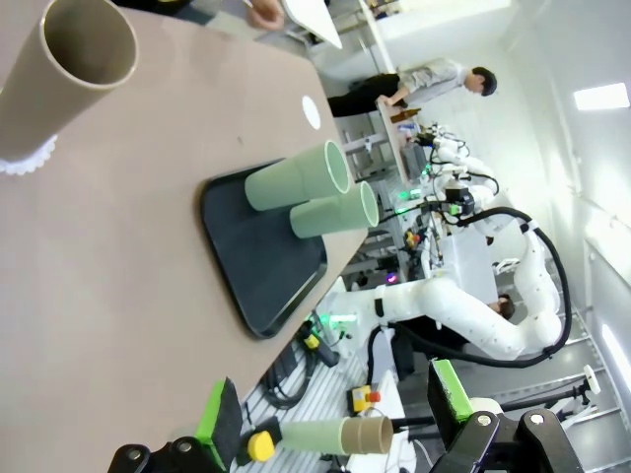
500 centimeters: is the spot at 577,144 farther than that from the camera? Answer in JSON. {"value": false}
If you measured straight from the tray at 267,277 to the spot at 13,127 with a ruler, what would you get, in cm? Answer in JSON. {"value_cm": 45.7}
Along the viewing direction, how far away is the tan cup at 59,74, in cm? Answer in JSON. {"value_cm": 16.0}
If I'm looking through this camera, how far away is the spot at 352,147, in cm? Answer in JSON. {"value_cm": 227.8}
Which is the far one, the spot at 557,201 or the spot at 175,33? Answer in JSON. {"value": "spot at 557,201"}
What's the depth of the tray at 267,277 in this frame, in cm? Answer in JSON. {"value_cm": 60.1}
